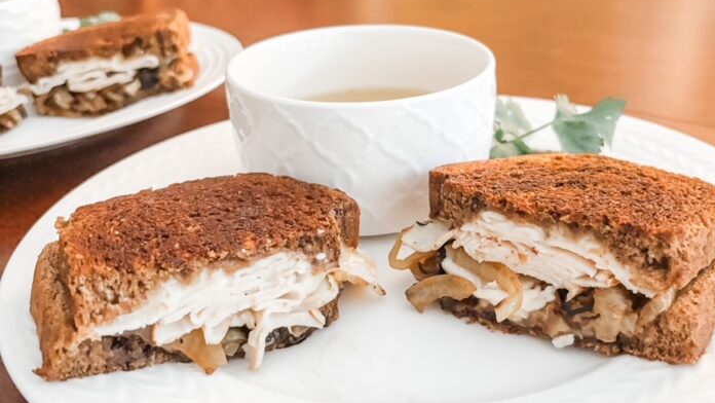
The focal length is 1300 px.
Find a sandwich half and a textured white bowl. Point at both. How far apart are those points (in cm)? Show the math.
Sandwich half: at (194, 275), depth ~ 40.8 cm
Textured white bowl: at (364, 127), depth ~ 46.8 cm
Difference across the image ~ 6.9 cm
Depth difference = 46.8 - 40.8 = 6.0 cm
Distance = sqrt(difference across the image**2 + depth difference**2) = sqrt(6.9**2 + 6.0**2) = 9.1 cm
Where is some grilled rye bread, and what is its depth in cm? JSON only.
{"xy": [576, 252], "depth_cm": 41.9}
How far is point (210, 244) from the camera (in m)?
0.412
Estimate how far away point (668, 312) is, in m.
0.394
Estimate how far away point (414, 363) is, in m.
0.406
